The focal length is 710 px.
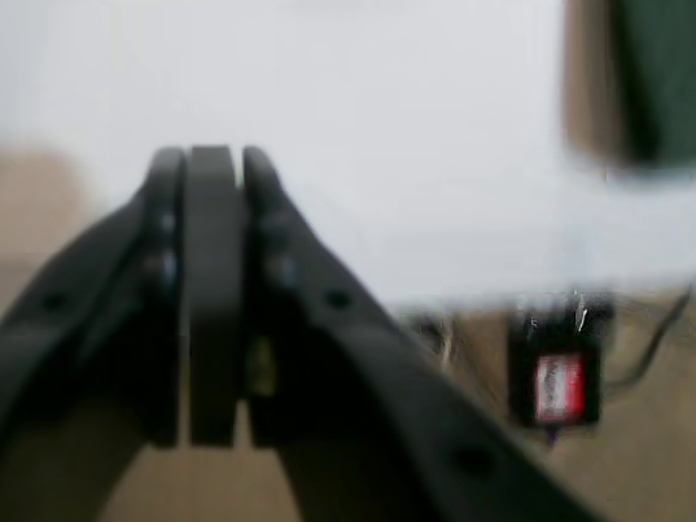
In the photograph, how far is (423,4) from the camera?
14.2 centimetres

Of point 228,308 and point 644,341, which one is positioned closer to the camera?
point 228,308

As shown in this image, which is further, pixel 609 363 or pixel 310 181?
pixel 609 363

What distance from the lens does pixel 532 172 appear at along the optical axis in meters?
0.15

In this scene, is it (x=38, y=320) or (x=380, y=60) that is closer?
(x=38, y=320)

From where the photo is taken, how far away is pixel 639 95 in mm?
152

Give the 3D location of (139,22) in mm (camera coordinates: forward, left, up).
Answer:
(135, 42, 48)

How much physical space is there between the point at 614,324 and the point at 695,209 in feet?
2.62

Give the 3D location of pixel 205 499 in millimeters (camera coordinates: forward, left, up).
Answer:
(925, 190, -314)

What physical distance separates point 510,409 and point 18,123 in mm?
820

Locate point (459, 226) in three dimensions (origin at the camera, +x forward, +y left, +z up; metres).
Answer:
(0.156, -0.022, 0.008)

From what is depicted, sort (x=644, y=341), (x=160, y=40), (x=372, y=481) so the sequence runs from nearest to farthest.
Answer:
(x=372, y=481), (x=160, y=40), (x=644, y=341)

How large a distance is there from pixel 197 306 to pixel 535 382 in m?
0.79

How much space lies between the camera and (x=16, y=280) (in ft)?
0.48

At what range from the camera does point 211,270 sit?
0.307 ft

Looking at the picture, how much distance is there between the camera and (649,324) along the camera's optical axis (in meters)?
0.93

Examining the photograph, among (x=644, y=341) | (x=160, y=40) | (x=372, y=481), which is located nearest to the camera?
(x=372, y=481)

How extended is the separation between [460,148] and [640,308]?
0.84 m

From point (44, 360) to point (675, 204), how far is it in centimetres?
13.5

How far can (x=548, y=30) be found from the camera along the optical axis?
14.7cm

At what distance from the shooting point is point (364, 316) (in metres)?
0.08

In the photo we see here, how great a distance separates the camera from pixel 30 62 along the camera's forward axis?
0.14 metres
